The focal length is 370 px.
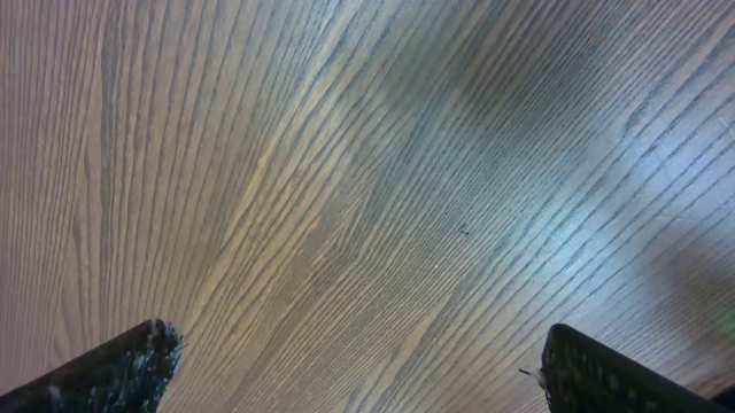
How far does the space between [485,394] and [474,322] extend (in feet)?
0.265

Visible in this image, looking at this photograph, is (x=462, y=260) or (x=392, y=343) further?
(x=392, y=343)

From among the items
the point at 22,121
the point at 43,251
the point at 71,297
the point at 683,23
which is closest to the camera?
the point at 683,23

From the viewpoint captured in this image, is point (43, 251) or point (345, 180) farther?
point (43, 251)

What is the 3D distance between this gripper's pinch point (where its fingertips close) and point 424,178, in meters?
0.157

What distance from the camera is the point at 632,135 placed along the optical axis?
20.5 cm

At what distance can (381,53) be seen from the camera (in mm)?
209

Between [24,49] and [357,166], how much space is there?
23.8 centimetres

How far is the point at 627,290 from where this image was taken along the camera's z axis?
0.813 ft

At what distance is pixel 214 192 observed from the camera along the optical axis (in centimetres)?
27.3

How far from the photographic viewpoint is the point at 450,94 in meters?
0.212

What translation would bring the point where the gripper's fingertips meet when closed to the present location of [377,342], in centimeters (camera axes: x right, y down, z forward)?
(1.1, 8.0, 21.7)

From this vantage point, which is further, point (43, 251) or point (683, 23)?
point (43, 251)

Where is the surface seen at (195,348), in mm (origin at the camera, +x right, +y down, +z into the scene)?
(-164, 139, 360)

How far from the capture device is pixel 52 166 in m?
0.290

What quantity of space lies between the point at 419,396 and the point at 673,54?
0.307 meters

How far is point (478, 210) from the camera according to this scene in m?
0.241

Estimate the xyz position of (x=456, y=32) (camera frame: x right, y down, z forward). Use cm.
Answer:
(4.9, -9.2, 19.8)

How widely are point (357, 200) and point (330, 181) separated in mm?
22

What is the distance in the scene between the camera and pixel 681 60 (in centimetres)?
18.5

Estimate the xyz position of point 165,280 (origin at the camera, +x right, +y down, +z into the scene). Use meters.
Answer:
(-0.174, 0.066, 0.324)

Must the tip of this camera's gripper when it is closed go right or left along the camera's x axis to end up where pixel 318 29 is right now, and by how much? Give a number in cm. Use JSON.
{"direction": "left", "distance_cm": 2.6}

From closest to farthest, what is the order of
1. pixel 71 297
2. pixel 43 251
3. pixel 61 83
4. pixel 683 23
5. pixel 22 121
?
pixel 683 23
pixel 61 83
pixel 22 121
pixel 43 251
pixel 71 297

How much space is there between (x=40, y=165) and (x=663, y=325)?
478mm

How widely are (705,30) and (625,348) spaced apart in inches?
8.31

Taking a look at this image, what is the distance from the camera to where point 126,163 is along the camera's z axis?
276 mm

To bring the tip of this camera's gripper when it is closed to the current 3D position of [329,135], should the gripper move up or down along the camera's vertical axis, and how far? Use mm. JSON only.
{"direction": "up", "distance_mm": 79}
